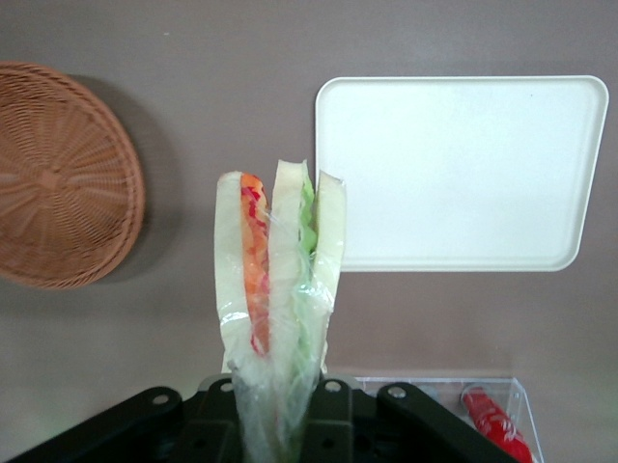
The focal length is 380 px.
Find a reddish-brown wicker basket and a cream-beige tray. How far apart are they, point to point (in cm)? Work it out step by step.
Reddish-brown wicker basket: pixel (59, 175), depth ≈ 51.4 cm
Cream-beige tray: pixel (454, 171), depth ≈ 51.7 cm
Offset in the image plane ≈ 54.6 cm
Depth offset = 51.7 − 51.4 = 0.3 cm
Straight-line distance = √(offset in the image plane² + depth offset²) = √(54.6² + 0.3²) = 54.6 cm
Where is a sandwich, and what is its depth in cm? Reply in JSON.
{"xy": [278, 290], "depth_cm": 13.7}
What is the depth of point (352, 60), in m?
0.483
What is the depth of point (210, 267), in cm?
56.4
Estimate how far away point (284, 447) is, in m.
0.110
